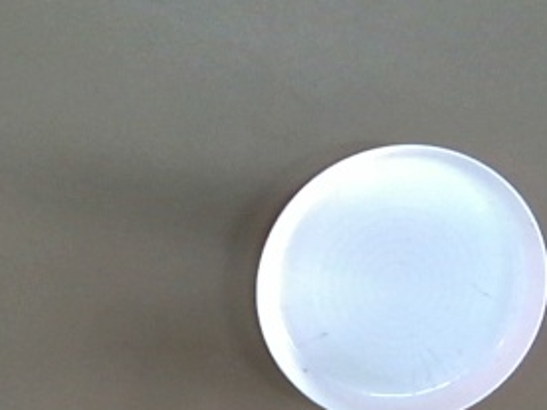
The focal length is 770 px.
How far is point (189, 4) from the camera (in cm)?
44.6
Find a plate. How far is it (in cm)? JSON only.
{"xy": [403, 266], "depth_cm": 49.3}
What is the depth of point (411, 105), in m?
0.465
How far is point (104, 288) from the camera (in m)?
0.499
